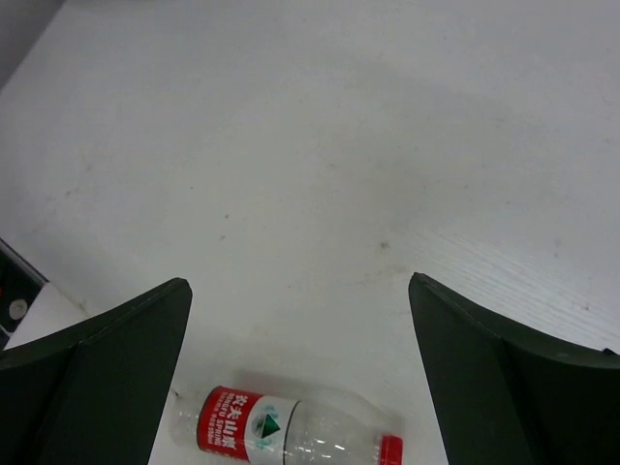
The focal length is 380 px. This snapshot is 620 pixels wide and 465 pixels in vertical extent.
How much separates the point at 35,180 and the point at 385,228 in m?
0.545

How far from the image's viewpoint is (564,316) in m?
0.361

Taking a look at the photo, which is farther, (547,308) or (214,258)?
(214,258)

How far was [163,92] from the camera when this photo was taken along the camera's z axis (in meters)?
0.565

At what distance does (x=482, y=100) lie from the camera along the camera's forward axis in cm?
43.3

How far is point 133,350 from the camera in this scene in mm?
104

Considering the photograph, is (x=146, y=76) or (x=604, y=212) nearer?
(x=604, y=212)

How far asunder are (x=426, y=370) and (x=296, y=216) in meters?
0.342

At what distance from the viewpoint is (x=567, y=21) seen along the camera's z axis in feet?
1.409

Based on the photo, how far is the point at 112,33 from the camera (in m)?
0.628

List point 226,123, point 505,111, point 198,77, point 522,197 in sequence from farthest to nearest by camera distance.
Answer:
point 198,77, point 226,123, point 505,111, point 522,197

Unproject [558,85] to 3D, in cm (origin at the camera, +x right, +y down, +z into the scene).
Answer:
(27.0, -16.4, 41.5)

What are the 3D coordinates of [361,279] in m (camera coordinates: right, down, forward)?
(0.055, 0.048, 0.420)

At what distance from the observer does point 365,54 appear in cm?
48.9

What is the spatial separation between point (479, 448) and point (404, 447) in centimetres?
32.5

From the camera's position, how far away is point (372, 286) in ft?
1.363

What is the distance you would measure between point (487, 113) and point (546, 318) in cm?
22.7

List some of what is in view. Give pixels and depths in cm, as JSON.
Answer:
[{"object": "red-label bottle", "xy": [282, 426], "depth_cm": 34.9}, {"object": "white table", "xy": [320, 145], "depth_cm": 47.4}]
